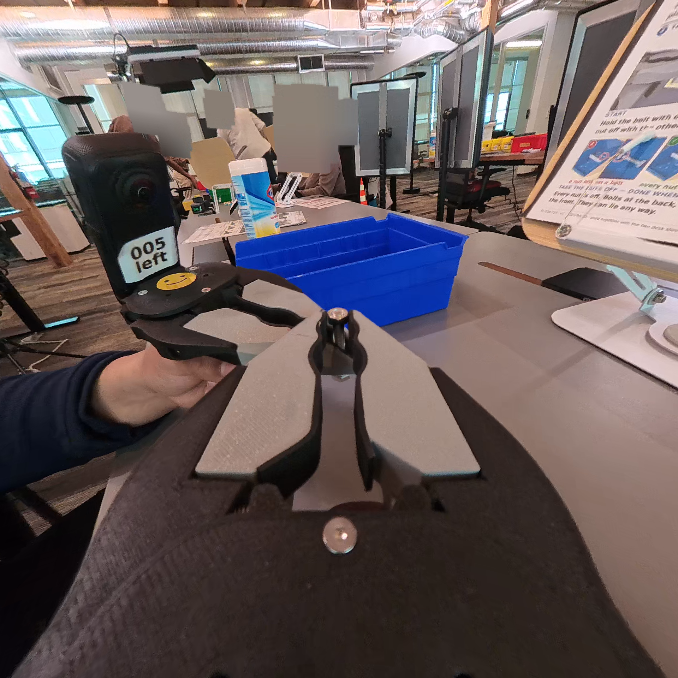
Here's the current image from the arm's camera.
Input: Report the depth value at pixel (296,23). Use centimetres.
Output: ~478 centimeters.
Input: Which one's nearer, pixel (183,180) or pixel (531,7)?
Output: Pixel (183,180).
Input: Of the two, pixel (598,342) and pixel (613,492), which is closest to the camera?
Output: Pixel (613,492).
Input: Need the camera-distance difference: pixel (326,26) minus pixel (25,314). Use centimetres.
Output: ~276 centimeters.
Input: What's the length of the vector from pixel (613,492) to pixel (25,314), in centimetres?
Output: ~334 centimeters.
